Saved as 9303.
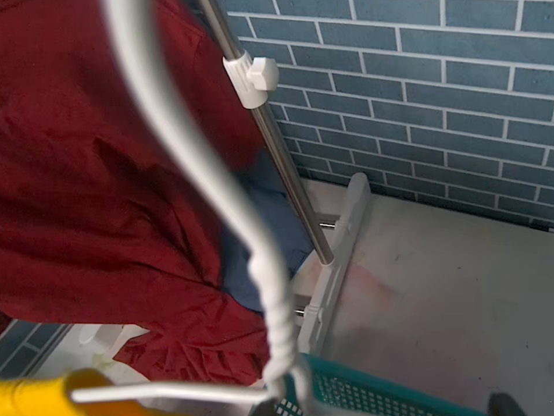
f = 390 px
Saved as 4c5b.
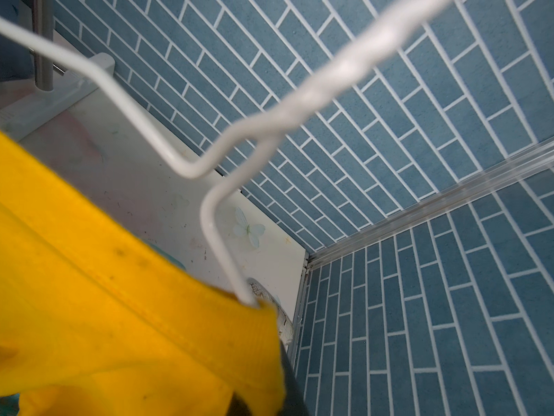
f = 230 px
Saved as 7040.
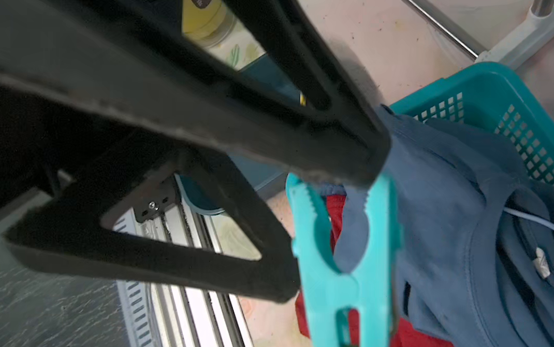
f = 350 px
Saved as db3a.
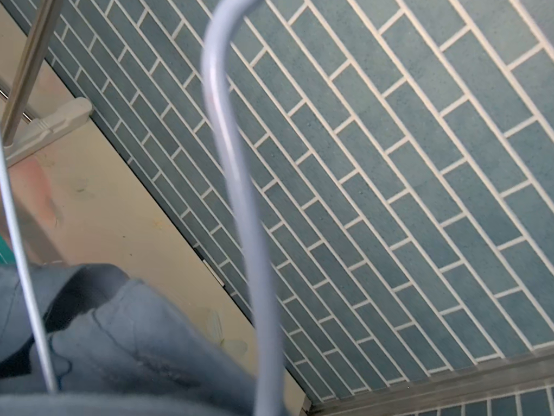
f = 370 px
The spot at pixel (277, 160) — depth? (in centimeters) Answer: About 61.2 cm.
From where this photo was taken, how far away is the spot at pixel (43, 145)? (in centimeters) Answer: About 61.8 cm.
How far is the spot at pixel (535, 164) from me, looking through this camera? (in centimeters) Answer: About 47.5 cm.
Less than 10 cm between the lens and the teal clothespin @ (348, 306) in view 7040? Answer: Yes.
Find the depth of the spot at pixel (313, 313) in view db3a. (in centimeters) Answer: About 71.6 cm.
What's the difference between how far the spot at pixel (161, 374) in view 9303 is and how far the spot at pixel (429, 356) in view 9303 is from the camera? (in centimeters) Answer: About 13.4 cm.
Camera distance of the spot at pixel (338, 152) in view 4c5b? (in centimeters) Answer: About 56.3 cm.
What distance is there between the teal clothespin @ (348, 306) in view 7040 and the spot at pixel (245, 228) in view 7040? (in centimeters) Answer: About 5.0 cm.
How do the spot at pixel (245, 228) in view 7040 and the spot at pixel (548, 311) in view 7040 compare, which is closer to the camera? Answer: The spot at pixel (245, 228) in view 7040.
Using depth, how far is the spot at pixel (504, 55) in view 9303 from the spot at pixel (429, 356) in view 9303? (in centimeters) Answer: About 40.9 cm.
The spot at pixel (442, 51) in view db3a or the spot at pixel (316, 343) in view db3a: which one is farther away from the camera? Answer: The spot at pixel (316, 343) in view db3a.
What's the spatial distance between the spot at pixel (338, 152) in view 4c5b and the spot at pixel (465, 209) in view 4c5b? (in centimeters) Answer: About 28.4 cm.
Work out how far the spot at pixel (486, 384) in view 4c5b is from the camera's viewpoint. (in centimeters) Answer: About 33.5 cm.
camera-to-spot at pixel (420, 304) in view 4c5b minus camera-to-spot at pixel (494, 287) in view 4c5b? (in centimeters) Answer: About 6.2 cm.
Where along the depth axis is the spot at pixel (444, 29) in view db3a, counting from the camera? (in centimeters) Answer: About 44.7 cm.
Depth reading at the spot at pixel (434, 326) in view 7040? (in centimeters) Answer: About 23.5 cm.
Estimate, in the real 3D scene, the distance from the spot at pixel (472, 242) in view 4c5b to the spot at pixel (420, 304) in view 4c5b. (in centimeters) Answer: About 15.0 cm.
